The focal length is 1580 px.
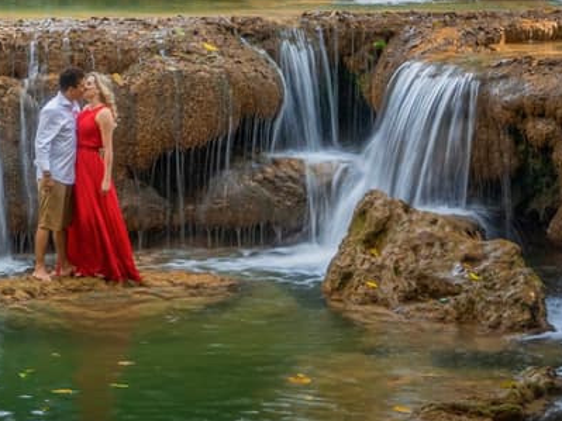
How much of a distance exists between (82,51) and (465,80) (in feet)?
10.5

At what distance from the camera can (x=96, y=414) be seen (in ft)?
28.9

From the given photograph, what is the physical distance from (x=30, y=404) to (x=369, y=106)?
231 inches

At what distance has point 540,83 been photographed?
1218cm

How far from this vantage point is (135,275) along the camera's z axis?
11448 mm

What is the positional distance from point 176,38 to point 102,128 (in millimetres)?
2335

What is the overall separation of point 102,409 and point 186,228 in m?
4.23

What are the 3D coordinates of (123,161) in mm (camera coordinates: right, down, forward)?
(-1293, -404, 12930)

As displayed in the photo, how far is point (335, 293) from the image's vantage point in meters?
11.3

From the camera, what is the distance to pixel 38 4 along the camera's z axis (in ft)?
52.4

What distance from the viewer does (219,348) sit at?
10.0m

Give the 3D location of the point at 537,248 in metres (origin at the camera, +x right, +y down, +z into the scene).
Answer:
(1.91, 0.28, 12.08)

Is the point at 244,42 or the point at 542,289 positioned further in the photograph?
the point at 244,42

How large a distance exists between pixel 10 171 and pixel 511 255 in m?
4.16

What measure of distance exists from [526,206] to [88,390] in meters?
4.49

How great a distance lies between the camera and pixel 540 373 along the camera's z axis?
30.0 feet

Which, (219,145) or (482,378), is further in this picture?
(219,145)

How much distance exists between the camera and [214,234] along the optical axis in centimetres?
1298

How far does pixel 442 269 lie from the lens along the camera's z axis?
11.0 meters

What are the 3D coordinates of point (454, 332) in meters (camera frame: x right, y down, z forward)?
(1.12, 0.80, 10.47)
